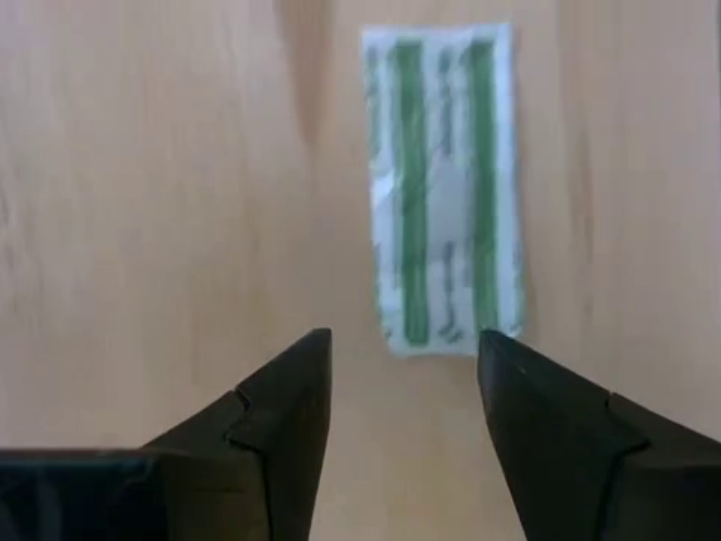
Less than 0.3 m between the lens and the point at x=60, y=340? Yes or no?
Answer: yes
In this image, which is closer: the point at x=197, y=83 or the point at x=663, y=263?
Answer: the point at x=197, y=83
Checking: how far is the point at x=511, y=197 from my camera right now? Report lengths in meters. No need to be exact.
Answer: roughly 0.14 m
Under 0.07 m from the camera, the point at x=361, y=173? Yes or no?
Answer: no
How far away does the point at x=585, y=275 sit from the point where this was shot? Report lengths in meters. No need to be exact.
Answer: roughly 0.15 m
what depth is the point at x=45, y=417 at
Report lengths in meters. No need to be exact.
Answer: roughly 0.12 m
